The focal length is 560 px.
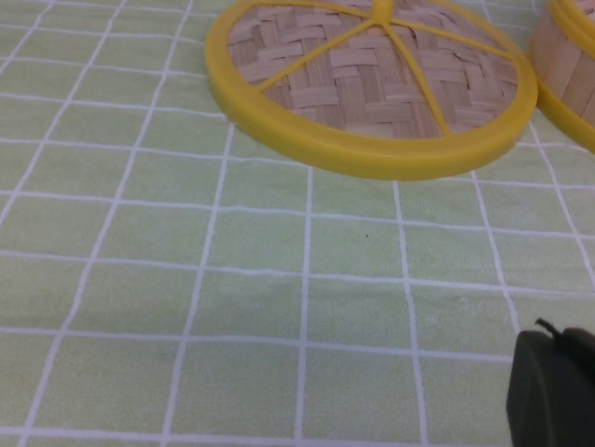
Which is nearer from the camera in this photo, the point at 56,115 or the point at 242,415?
the point at 242,415

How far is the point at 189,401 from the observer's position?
0.689ft

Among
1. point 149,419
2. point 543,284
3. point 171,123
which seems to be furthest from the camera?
point 171,123

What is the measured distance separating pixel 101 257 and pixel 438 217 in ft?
0.543

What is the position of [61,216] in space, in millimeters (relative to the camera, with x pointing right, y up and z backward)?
(-110, 3, -270)

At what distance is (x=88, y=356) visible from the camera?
0.220m

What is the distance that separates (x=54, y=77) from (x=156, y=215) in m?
0.136

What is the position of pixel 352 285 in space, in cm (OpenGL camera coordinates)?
(2.5, -2.8, -25.4)

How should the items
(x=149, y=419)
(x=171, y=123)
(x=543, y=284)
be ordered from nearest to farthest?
(x=149, y=419), (x=543, y=284), (x=171, y=123)

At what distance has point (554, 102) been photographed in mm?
356

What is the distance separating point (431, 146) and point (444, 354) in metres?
0.121

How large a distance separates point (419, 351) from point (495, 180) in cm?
13.0

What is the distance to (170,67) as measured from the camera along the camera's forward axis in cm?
36.8

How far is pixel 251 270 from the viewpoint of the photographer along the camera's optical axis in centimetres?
25.6

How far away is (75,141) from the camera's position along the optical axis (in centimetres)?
30.9

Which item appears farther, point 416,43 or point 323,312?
point 416,43

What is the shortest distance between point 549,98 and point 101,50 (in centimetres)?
29.3

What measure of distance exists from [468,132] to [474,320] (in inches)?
4.73

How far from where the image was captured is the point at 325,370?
0.223 metres

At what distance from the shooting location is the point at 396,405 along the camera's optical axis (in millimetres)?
214

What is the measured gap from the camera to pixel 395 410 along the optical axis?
21.3cm

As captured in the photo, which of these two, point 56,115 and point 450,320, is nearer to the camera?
point 450,320

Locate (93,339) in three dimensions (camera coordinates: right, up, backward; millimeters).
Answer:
(-79, -45, -225)
